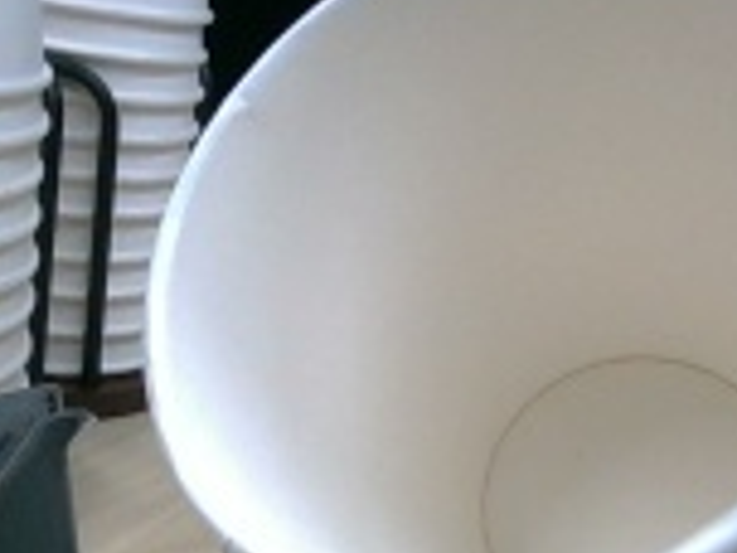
| point [99, 21] range from camera | 0.34m |
| point [94, 274] depth from viewpoint | 0.36m |
| camera depth of point [109, 225] | 0.36m |
| estimated depth of point [104, 41] | 0.34m |
| farther from lens, point [26, 2] or point [172, 521] | point [172, 521] |
